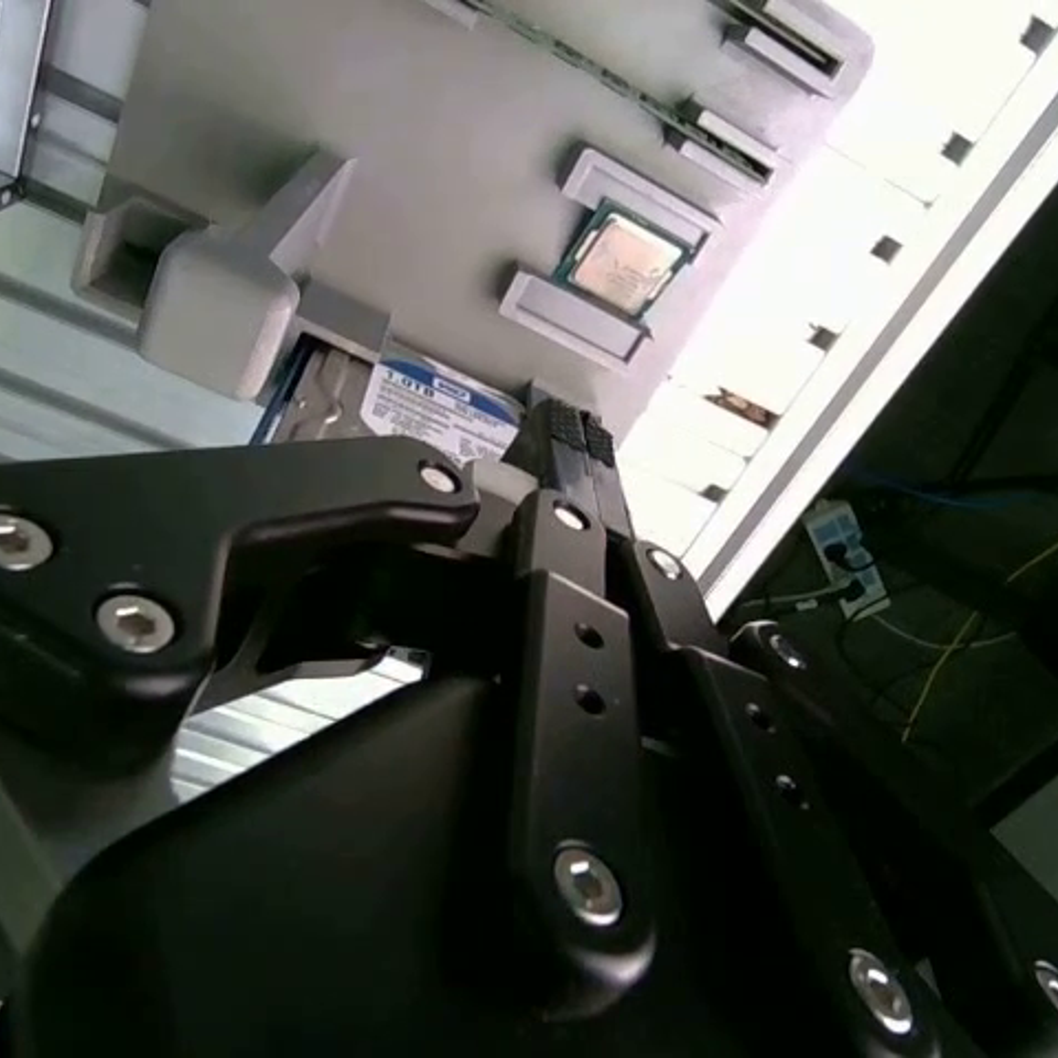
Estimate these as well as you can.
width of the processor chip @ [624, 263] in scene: 1.5 inches.
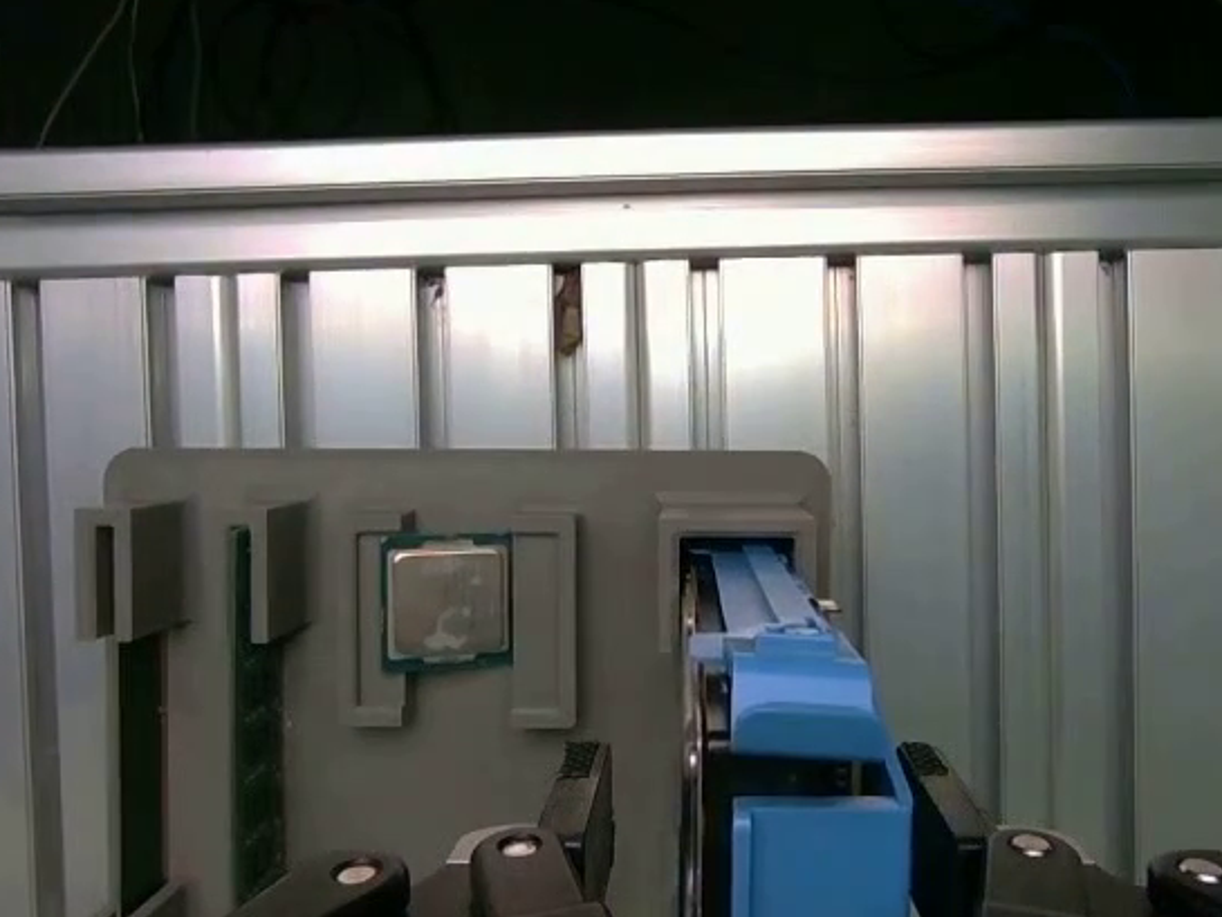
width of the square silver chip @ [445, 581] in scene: 1.3 inches.
